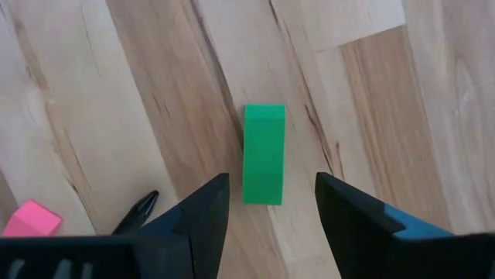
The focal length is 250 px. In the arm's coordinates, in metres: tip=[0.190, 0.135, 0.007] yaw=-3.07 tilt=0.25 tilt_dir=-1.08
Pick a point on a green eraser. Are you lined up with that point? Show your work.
Green eraser: pixel (265, 115)
Spot straight below the gripper: (276, 176)
Error right in the image ≈ -0.005 m
Error up in the image ≈ 0.028 m
Image right, in the arm's axes = (cos(yaw), sin(yaw)) = (cos(-3.07), sin(-3.07)) = (-0.997, -0.072)
Image up, in the arm's axes = (-sin(yaw), cos(yaw)) = (0.072, -0.997)
Move = error right · image right + error up · image up = -0.005 · (-0.997, -0.072) + 0.028 · (0.072, -0.997) = (0.007, -0.028) m
Target = tip + move = (0.190, 0.135) + (0.007, -0.028) = (0.197, 0.107) m
Distance to move = √(0.007² + (-0.028)²) = 0.029 m
Lined up (within 0.02 m)? 0.029 ≥ 0.02, so no
